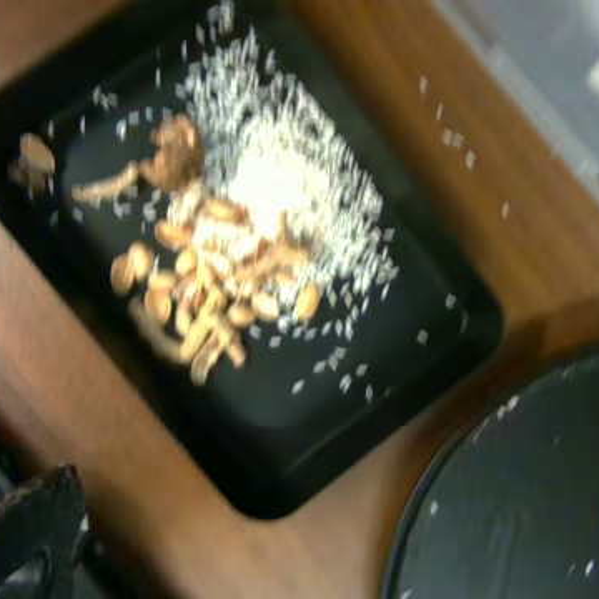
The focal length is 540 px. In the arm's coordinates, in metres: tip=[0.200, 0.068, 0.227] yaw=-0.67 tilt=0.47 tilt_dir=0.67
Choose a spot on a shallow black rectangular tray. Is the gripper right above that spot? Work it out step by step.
Shallow black rectangular tray: pixel (275, 440)
Where the gripper would land: (305, 355)
Error right in the image ≈ -0.017 m
Error up in the image ≈ -0.052 m
Image right, in the arm's axes = (cos(yaw), sin(yaw)) = (cos(-0.67), sin(-0.67)) = (0.784, -0.621)
Image up, in the arm's axes = (-sin(yaw), cos(yaw)) = (0.621, 0.784)
Move = error right * image right + error up * image up = -0.017 * (0.784, -0.621) + (-0.052) * (0.621, 0.784) = (-0.046, -0.030) m
Goal = tip + move = (0.200, 0.068) + (-0.046, -0.030) = (0.154, 0.038) m
Length of the move = sqrt((-0.046)^2 + (-0.030)^2) = 0.055 m
Lined up (within 0.02 m)? 0.055 >= 0.02, so no
